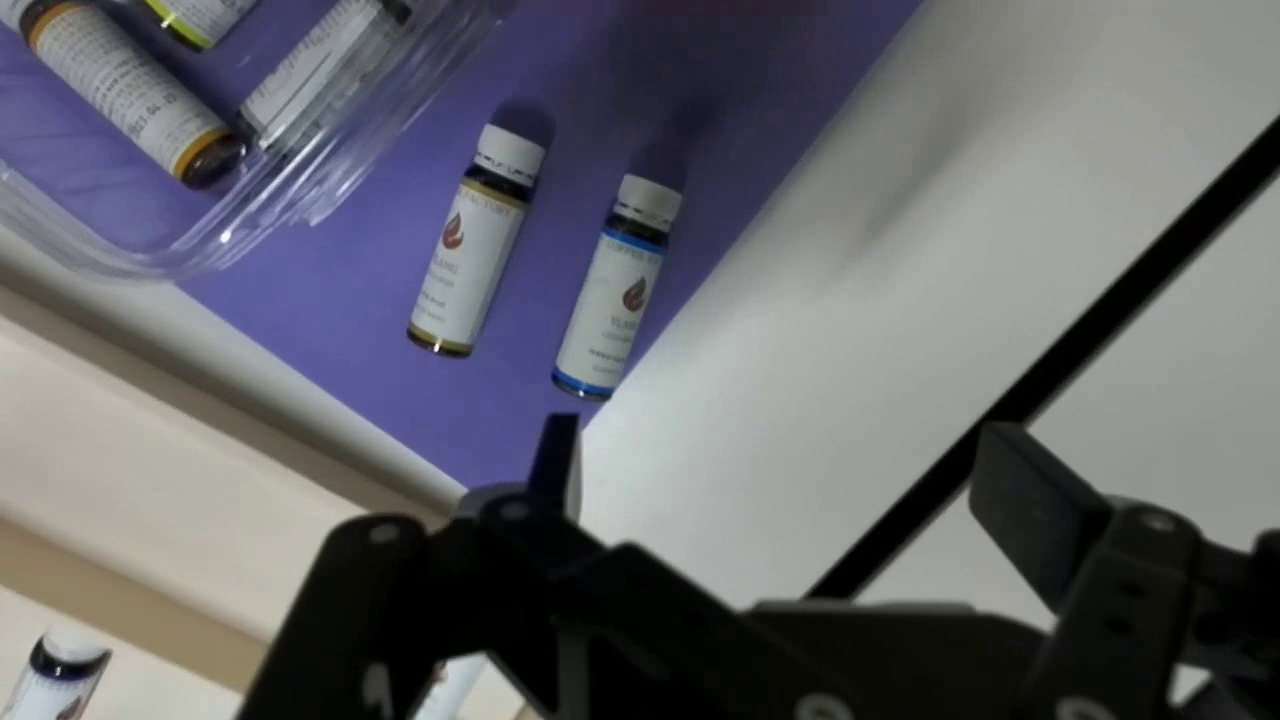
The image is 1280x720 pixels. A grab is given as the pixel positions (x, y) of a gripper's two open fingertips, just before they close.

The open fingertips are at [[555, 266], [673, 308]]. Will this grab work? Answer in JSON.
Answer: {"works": true}

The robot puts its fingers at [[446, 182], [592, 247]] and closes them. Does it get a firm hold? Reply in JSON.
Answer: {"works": false, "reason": "finger_hits_object"}

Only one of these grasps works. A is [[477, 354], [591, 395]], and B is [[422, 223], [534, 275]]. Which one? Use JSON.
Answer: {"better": "B", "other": "finger_hits_object"}

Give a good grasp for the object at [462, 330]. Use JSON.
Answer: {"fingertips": [[419, 218], [539, 268]]}

